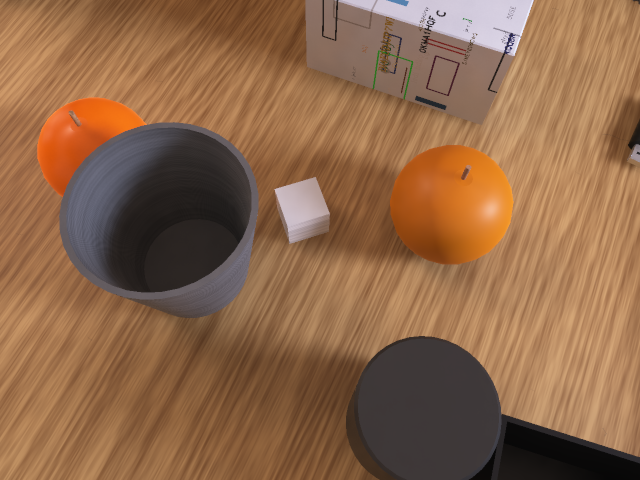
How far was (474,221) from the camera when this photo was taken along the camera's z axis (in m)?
0.269

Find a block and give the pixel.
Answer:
[302, 210]

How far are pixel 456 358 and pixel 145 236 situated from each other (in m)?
0.180

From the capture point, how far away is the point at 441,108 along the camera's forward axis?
0.354 m

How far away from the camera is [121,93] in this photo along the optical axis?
0.362 metres

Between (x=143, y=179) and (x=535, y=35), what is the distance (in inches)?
11.08

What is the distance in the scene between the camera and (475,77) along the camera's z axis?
12.56 inches

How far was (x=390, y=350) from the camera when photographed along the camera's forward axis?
8.93 inches

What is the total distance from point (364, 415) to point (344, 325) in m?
0.088

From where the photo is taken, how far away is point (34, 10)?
0.390m

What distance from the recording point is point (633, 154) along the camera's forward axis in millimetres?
337

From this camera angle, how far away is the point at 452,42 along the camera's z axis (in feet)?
0.994

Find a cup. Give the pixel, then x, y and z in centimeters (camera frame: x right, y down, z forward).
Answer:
(163, 218), at (-8.8, -1.2, 31.2)

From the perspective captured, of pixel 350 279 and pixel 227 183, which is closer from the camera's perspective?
pixel 227 183

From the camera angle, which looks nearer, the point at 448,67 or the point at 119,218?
the point at 119,218

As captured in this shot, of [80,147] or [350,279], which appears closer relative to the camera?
[80,147]

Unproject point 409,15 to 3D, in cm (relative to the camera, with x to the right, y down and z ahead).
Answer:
(4.9, -12.3, 30.5)

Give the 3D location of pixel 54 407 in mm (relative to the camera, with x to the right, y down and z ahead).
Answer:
(-136, 86, 284)

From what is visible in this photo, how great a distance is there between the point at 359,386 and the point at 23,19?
1.144 ft
